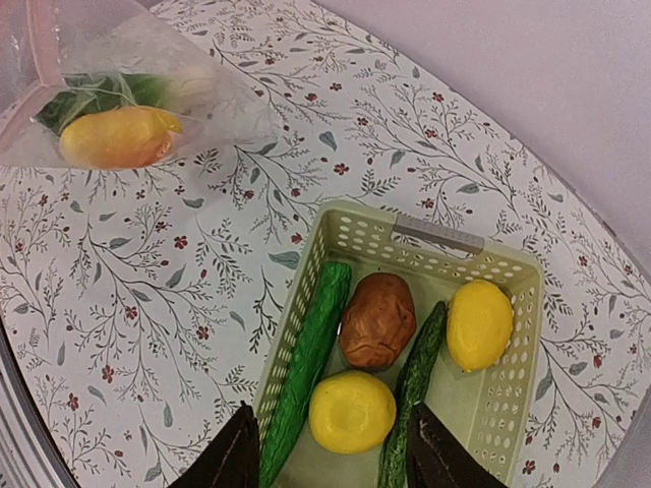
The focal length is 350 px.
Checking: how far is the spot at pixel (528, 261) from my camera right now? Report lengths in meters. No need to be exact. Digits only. 0.27
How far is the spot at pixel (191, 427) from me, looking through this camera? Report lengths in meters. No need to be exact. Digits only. 0.29
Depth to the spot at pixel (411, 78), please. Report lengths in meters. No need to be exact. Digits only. 0.46
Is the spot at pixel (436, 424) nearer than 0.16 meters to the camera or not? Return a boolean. true
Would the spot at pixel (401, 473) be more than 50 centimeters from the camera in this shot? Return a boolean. false
